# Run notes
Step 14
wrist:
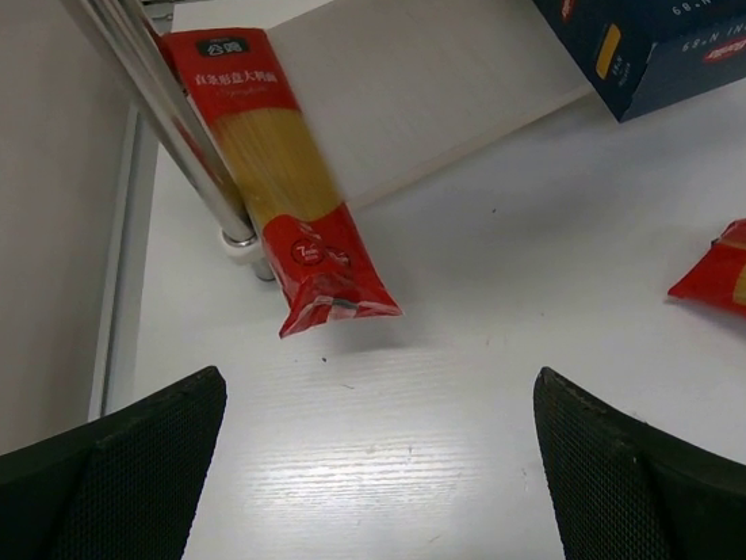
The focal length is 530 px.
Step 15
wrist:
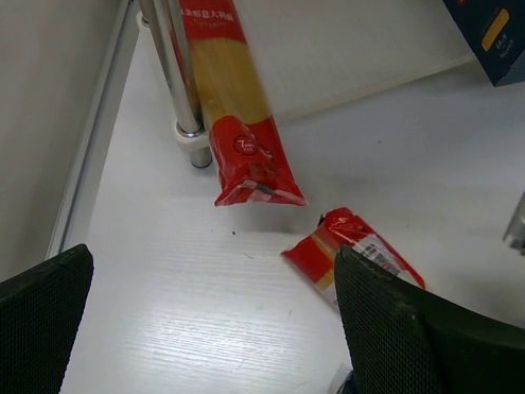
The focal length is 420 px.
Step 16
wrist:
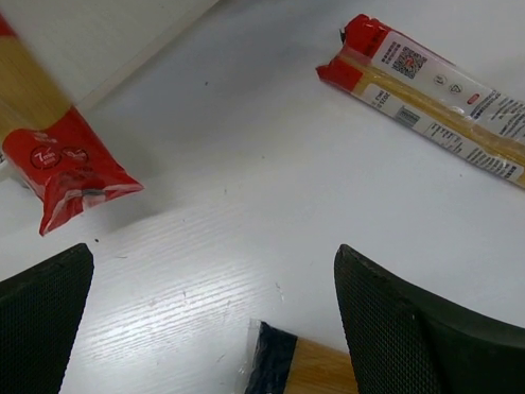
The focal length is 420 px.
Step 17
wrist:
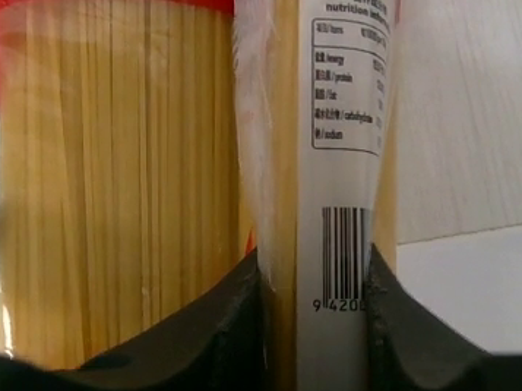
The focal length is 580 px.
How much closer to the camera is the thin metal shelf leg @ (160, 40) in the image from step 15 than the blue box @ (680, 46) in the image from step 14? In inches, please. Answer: 2.1 inches
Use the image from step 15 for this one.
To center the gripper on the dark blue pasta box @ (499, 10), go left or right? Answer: Right
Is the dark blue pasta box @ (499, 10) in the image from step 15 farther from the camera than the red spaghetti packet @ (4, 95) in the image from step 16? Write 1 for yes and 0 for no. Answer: 1
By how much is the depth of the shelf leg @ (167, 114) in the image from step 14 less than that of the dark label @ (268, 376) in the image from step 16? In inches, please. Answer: 2.9 inches
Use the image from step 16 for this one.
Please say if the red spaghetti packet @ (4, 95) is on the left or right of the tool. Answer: Left
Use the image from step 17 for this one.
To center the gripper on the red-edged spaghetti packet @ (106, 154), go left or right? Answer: Left
